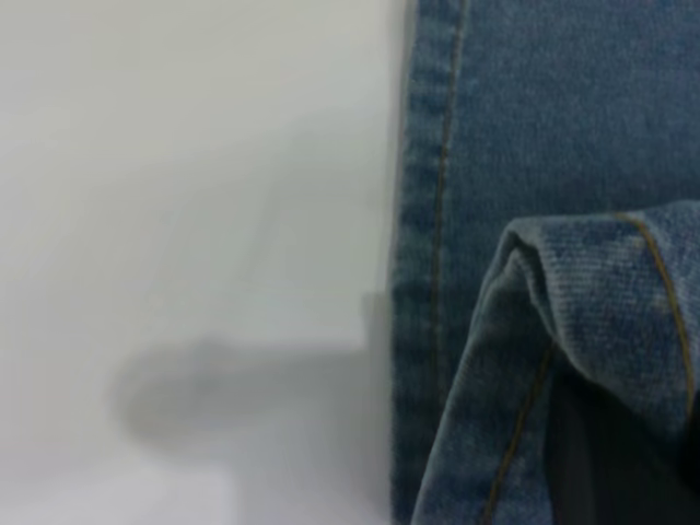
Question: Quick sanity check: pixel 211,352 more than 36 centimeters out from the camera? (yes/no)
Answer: no

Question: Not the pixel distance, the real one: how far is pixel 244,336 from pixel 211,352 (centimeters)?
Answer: They're about 0.9 centimeters apart.

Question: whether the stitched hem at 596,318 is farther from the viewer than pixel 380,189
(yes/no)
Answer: no

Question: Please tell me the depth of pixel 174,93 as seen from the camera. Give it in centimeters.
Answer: Maybe 19.4 centimeters.

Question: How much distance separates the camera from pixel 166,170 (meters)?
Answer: Looks like 0.187 meters.

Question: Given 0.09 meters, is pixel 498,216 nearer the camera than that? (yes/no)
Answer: no

